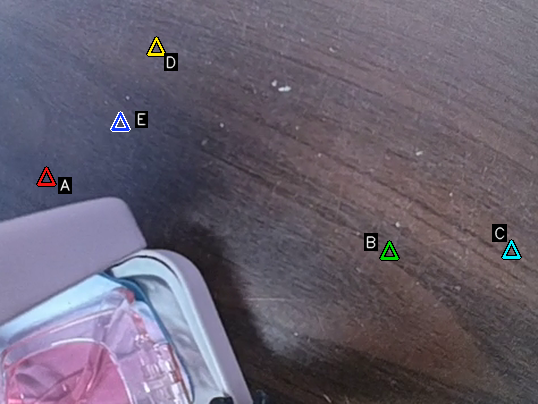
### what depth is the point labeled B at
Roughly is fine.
around 4 inches

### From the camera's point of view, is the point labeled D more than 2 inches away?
yep

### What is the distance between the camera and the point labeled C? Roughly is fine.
around 3 inches

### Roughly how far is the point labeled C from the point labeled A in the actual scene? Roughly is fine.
around 6 inches

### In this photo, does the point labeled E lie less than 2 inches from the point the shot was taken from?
nope

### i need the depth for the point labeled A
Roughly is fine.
around 5 inches

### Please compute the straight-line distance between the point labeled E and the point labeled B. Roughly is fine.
around 4 inches

